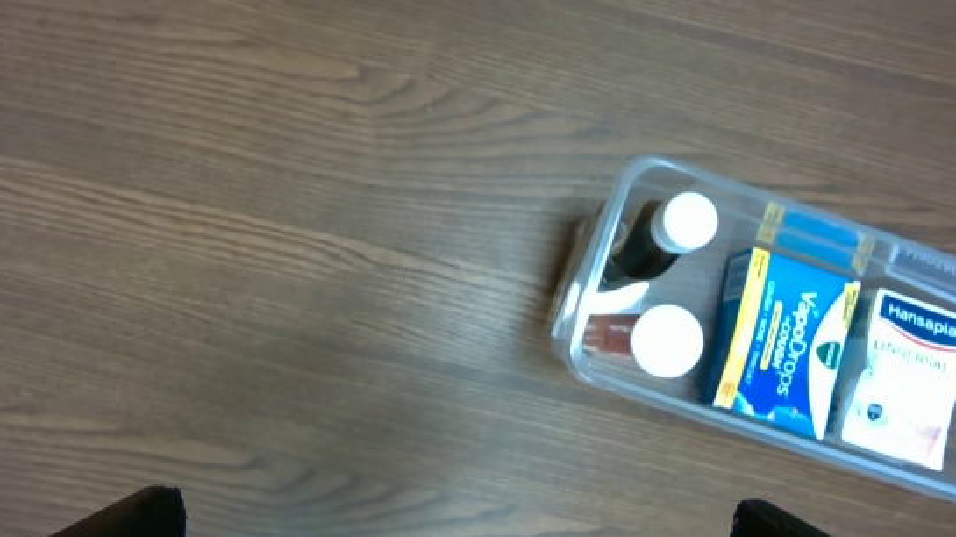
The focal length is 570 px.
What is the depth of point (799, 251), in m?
0.388
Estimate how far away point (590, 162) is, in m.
0.414
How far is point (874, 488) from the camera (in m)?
0.422
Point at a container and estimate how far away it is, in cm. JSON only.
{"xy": [765, 220], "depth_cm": 35.2}
